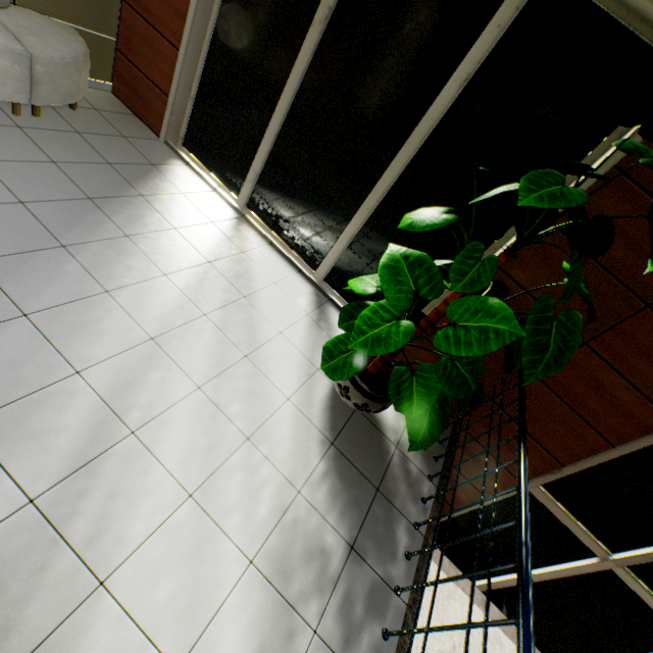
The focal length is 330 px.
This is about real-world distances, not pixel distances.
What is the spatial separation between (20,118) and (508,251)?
4402 mm

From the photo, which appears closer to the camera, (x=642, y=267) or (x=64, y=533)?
(x=64, y=533)

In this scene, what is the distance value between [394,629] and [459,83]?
396 centimetres

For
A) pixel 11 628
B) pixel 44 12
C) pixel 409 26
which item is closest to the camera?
pixel 11 628

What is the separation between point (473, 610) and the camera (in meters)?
4.32

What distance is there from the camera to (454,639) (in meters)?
3.95

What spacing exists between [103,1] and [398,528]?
237 inches

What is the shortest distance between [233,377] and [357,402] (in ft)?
3.39

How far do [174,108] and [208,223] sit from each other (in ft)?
5.32

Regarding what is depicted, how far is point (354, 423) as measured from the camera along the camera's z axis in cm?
289

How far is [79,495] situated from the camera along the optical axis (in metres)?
1.62

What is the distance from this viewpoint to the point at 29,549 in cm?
142

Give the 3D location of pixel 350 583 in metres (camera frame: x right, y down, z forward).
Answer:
(0.15, 1.60, 2.04)

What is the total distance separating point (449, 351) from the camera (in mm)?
1681

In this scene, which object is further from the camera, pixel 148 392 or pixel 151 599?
pixel 148 392

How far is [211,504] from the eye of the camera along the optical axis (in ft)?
6.24

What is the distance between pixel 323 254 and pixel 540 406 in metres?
2.80

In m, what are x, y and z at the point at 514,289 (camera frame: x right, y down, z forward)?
(1.70, -0.34, 2.94)

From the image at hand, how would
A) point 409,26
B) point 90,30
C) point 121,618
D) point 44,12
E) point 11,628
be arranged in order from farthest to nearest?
1. point 90,30
2. point 44,12
3. point 409,26
4. point 121,618
5. point 11,628

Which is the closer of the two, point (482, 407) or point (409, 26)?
point (409, 26)

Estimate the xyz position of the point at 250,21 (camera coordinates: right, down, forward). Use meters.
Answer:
(-0.77, -3.09, 3.31)

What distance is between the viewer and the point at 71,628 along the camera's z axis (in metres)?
1.35

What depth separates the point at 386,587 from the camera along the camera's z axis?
213 cm
